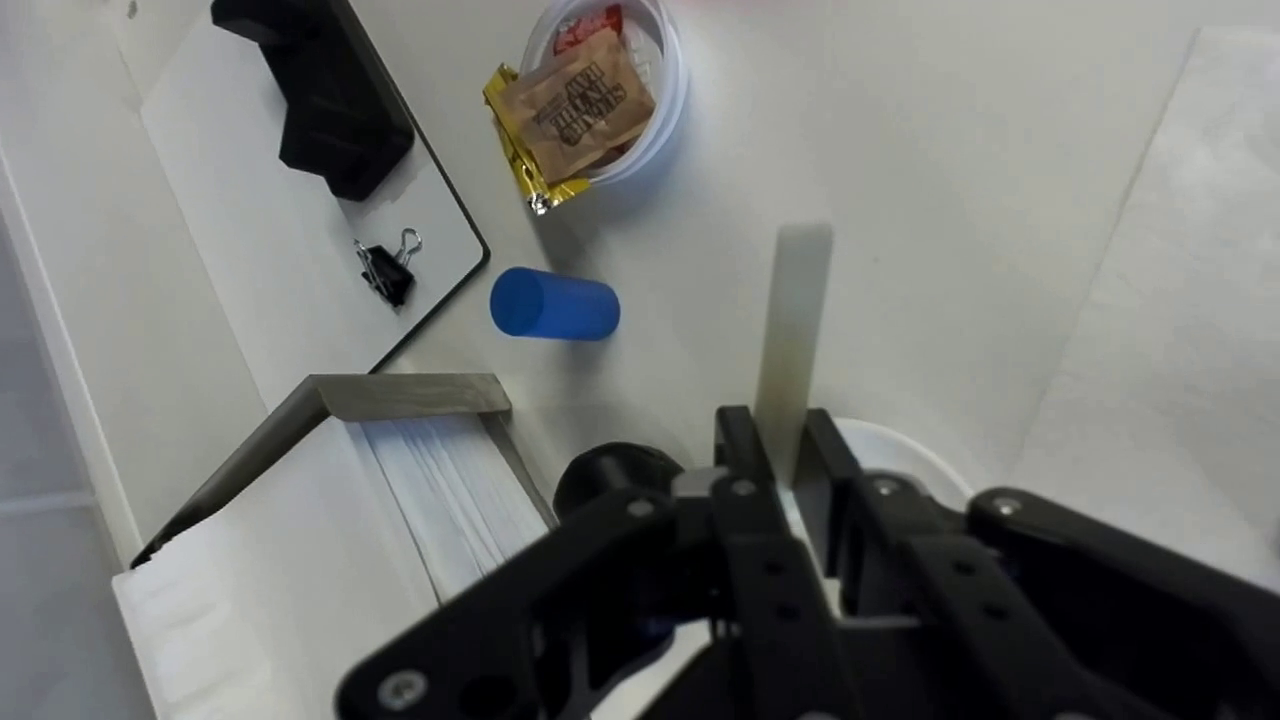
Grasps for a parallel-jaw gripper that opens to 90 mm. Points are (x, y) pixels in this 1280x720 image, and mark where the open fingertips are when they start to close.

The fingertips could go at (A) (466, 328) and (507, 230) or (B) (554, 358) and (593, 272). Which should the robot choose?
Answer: B

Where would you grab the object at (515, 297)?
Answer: [[551, 362], [564, 251]]

